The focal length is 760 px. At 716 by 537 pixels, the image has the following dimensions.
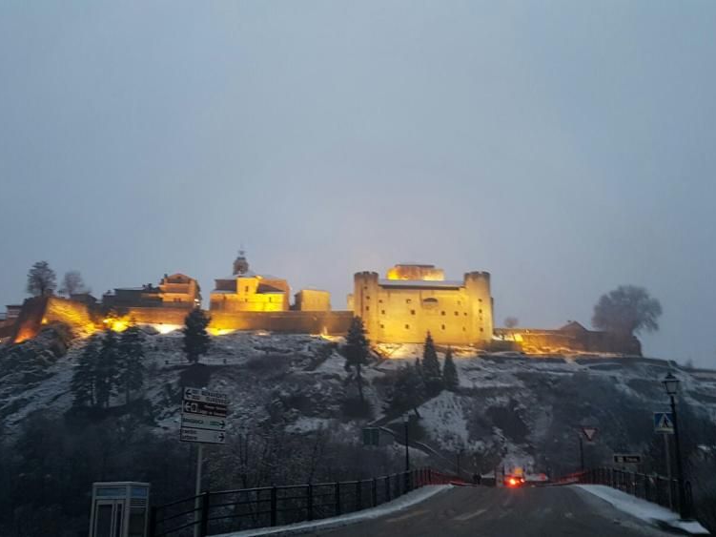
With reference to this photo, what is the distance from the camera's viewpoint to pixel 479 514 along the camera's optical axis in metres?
19.5

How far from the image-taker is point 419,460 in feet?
245

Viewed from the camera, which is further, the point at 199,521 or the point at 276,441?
the point at 276,441

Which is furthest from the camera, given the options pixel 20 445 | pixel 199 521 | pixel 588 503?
pixel 20 445

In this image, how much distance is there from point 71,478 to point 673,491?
60041 mm

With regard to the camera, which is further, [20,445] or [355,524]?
[20,445]

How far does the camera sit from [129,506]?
14.1 metres

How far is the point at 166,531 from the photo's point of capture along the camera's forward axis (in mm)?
13426

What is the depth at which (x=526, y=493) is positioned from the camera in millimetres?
29039

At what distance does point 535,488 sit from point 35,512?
149 ft

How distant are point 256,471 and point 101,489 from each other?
41408mm

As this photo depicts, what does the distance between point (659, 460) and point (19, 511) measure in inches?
1923

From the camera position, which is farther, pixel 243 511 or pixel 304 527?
pixel 243 511

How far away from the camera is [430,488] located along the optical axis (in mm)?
31280

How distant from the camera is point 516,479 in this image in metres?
49.4

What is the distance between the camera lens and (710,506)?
36.3 meters

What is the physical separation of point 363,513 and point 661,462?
33.1 m

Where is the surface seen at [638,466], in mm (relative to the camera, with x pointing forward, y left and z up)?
(45879, -16981, -12026)

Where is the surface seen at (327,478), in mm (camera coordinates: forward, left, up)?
(56617, 2266, -15626)

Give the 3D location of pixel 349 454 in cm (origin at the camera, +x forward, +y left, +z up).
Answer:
(7351, 82, -1799)

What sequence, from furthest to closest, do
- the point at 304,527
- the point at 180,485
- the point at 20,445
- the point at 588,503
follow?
the point at 20,445 → the point at 180,485 → the point at 588,503 → the point at 304,527

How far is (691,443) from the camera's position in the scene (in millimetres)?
50604

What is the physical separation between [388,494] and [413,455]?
54.1 metres
